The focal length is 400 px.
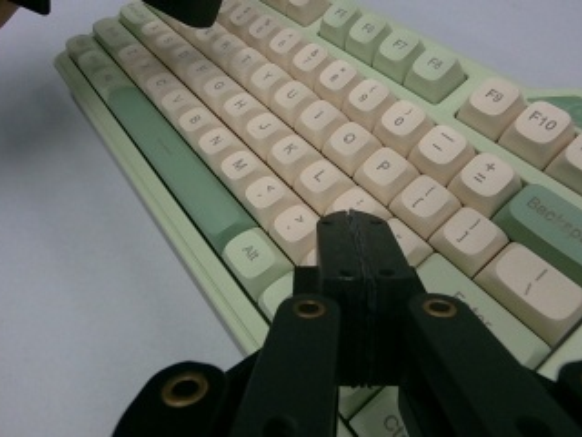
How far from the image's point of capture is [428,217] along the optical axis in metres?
0.126

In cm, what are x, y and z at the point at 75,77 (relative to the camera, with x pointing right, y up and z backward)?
(-12.2, 8.0, -23.1)

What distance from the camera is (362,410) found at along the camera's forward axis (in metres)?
0.103

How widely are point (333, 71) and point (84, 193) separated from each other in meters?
0.143

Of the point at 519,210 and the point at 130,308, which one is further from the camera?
the point at 130,308

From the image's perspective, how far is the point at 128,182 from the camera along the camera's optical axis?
0.209 meters

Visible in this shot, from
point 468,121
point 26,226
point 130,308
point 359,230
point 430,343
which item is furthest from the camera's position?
point 26,226

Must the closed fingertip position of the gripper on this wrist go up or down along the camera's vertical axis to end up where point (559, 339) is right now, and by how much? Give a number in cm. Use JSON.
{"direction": "down", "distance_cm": 2.7}

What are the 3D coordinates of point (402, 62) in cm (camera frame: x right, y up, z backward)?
(4.6, 6.4, -15.9)

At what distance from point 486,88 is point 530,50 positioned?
0.087m

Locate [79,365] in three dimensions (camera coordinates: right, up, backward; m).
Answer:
(-0.084, -0.058, -0.161)

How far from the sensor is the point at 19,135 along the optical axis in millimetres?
253

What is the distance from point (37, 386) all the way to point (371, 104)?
17.2 centimetres

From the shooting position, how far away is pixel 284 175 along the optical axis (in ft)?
0.507

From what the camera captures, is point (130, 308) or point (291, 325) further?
point (130, 308)

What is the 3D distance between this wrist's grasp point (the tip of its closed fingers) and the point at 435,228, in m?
0.035

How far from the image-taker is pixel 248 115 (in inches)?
6.79

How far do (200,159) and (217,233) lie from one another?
0.043 meters

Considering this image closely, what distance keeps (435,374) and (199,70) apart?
184 mm

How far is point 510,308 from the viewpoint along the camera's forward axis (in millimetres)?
109

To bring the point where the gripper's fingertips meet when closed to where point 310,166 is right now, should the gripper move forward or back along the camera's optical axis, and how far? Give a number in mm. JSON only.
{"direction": "forward", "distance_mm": 38}

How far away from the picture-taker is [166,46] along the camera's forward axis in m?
0.215

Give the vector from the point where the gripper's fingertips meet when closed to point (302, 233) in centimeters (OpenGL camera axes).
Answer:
(-1.1, 0.1, -2.4)

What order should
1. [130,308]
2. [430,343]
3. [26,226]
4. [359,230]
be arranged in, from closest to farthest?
[430,343] → [359,230] → [130,308] → [26,226]

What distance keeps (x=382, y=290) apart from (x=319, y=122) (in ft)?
0.334

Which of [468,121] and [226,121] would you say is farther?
[226,121]

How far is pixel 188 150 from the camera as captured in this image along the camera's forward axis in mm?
175
